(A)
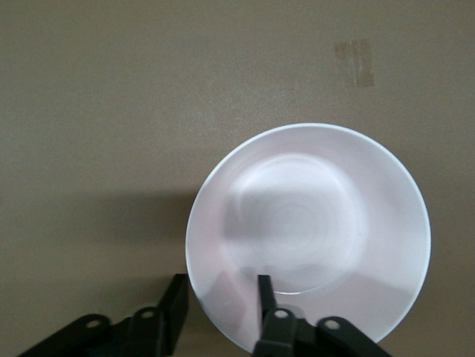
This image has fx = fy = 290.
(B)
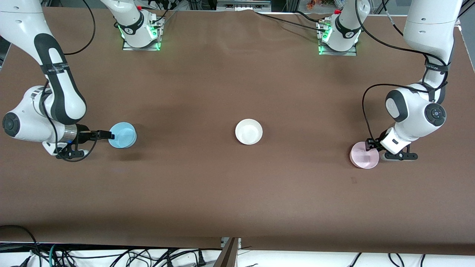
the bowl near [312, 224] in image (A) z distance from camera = 17.9 centimetres.
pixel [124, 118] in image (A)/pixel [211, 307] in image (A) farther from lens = Pixel [124, 118] in image (A).
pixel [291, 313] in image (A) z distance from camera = 11.7 centimetres.
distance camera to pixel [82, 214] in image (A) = 17.8 centimetres.
